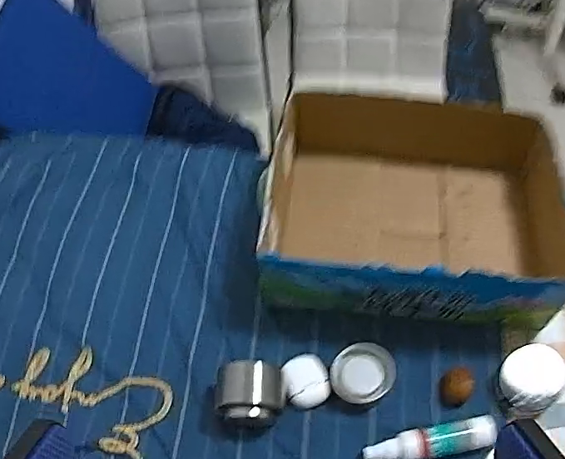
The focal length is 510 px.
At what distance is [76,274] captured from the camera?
1.899 ft

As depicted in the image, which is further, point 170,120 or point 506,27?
point 506,27

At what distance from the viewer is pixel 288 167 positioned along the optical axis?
62.8 cm

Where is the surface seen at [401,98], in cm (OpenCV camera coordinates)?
(14.5, -16.2, 60.4)

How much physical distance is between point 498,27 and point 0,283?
2254 mm

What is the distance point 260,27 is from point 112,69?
325 mm

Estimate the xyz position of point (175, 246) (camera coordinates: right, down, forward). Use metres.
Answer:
(-0.128, 0.020, 0.606)

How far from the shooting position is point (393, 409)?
488mm

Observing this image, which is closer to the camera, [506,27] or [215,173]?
[215,173]

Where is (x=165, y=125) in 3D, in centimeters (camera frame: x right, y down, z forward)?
(-24.5, -21.9, 104.5)

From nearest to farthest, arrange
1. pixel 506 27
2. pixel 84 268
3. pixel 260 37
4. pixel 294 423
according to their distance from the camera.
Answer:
1. pixel 294 423
2. pixel 84 268
3. pixel 260 37
4. pixel 506 27

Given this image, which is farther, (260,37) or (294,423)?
(260,37)

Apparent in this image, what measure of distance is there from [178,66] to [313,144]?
1.834ft

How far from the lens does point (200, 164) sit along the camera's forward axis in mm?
682

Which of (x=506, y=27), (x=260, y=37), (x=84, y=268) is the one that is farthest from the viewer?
(x=506, y=27)

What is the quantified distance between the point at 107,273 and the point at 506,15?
6.775 feet

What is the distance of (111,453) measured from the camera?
45.9 cm

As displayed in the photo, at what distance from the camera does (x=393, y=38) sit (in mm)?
1170

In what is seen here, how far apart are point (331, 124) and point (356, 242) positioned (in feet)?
0.517

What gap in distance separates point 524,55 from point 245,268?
1.987 meters

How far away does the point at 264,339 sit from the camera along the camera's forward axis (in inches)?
21.16

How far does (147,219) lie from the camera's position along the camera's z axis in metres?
0.628

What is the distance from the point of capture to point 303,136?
66.8 cm
